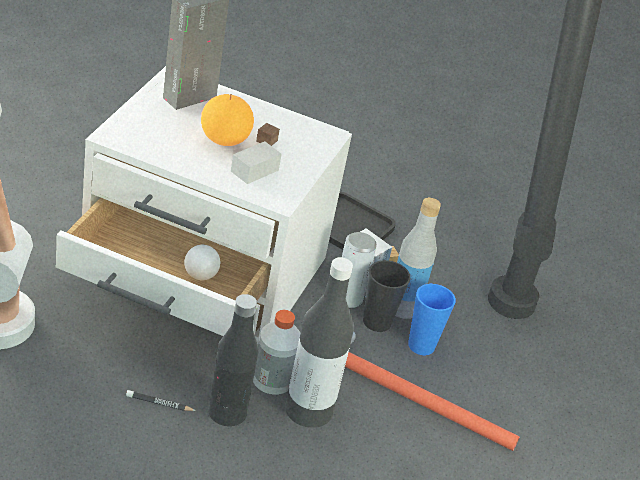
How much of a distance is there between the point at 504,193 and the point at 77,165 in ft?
2.775

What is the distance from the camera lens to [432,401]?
192.3 cm

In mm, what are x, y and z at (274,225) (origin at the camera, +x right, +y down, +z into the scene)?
(-69, -22, 1850)

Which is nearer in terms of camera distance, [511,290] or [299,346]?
[299,346]

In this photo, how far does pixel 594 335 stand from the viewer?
214.7 cm

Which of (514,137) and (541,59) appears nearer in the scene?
(514,137)

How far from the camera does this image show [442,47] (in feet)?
9.414

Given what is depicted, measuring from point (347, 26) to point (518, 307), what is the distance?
39.98 inches

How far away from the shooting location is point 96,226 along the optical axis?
1.974 meters

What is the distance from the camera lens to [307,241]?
1999 mm

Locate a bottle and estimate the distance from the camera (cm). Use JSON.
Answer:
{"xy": [235, 366], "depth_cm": 176.3}

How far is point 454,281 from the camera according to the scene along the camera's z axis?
7.220ft

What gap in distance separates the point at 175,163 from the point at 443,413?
1.893 feet

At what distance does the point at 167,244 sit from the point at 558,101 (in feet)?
2.195

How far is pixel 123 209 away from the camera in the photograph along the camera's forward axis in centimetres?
204.1

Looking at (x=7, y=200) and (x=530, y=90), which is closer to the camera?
(x=7, y=200)

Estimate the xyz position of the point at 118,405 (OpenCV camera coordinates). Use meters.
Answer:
(-0.306, 0.252, 1.840)

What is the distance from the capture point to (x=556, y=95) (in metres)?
1.889
